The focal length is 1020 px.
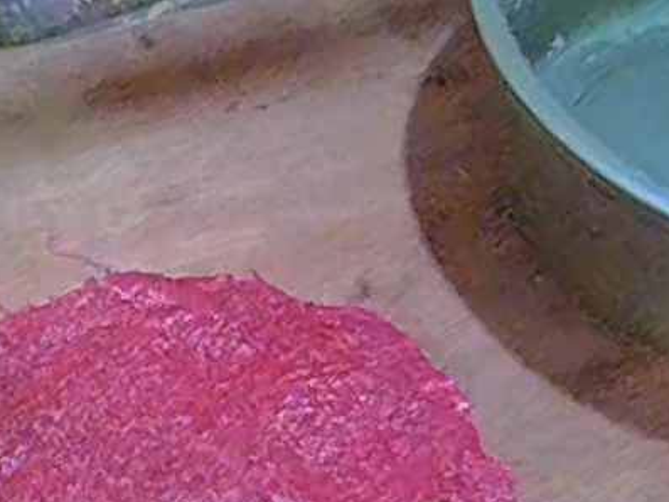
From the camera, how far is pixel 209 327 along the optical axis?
62.8 centimetres

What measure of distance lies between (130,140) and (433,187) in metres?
0.216

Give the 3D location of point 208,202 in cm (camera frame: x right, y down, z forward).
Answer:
(-8.7, -3.2, 70.3)

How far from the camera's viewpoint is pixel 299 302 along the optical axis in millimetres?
645

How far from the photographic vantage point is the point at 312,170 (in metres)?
0.726

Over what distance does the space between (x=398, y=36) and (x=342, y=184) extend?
0.151 m

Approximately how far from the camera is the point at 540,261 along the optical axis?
2.190ft

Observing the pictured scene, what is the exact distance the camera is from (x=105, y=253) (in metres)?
0.669

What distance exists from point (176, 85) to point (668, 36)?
380 millimetres

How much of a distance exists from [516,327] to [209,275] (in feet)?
0.653

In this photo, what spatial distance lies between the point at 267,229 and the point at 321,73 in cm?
15.4

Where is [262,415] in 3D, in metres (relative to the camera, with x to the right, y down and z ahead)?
(-0.043, 0.098, 0.597)

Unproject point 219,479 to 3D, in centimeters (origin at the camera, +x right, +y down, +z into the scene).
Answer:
(-6.6, 13.1, 57.2)

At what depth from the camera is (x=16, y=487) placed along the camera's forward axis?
55.7 cm

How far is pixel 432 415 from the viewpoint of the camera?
602 millimetres

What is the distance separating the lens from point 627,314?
64.6cm

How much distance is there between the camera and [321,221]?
2.295 feet
